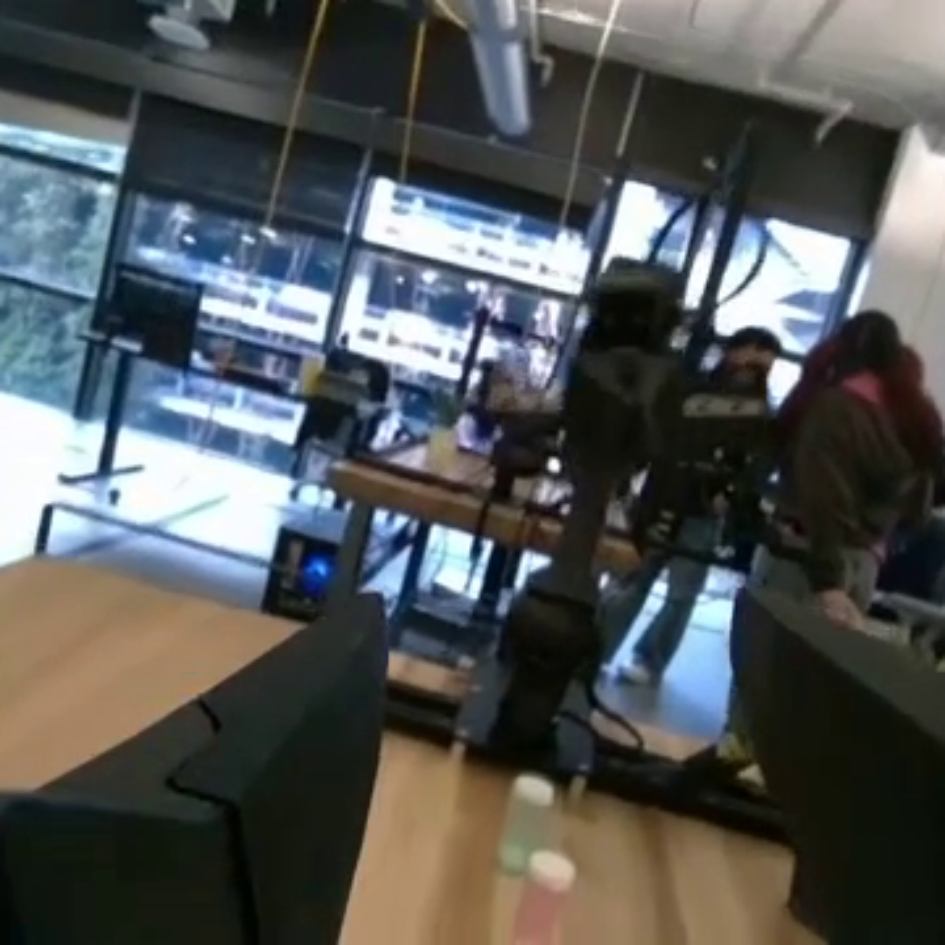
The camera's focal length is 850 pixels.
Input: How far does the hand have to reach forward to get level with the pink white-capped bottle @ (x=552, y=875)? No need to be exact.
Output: 29 cm more.
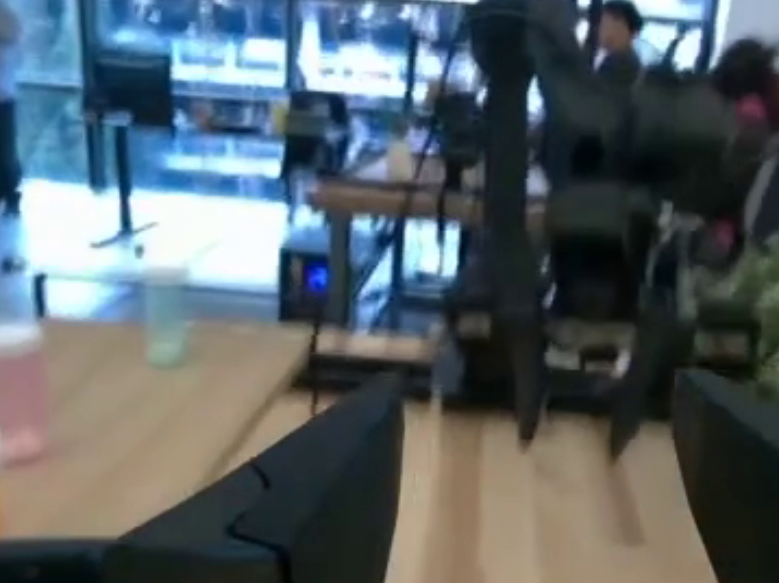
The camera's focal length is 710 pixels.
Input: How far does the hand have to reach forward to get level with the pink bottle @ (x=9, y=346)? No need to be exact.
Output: 19 cm more.
